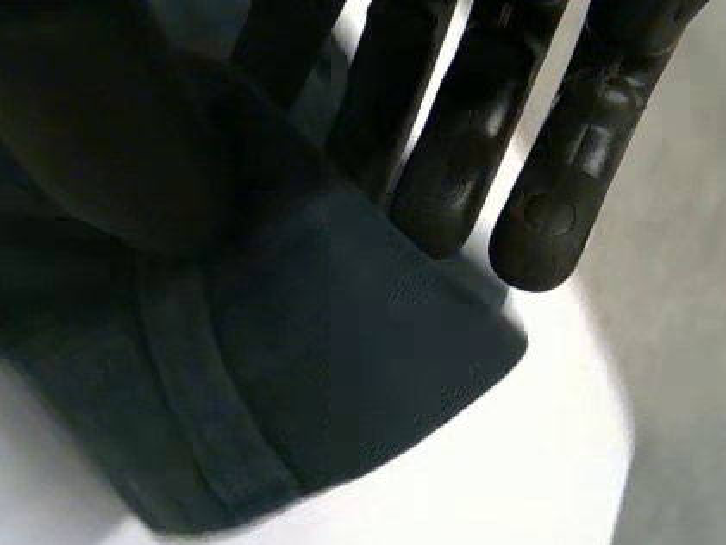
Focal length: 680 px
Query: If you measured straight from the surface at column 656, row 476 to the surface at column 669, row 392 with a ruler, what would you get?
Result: 3.7 inches
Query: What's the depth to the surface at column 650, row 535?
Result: 27.4 inches
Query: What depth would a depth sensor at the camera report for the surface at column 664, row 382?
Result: 25.5 inches
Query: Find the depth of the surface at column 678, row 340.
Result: 24.8 inches
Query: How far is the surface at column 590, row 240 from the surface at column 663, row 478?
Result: 9.7 inches
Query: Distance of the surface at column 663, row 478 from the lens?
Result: 26.6 inches
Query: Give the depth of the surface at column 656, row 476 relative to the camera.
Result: 26.7 inches
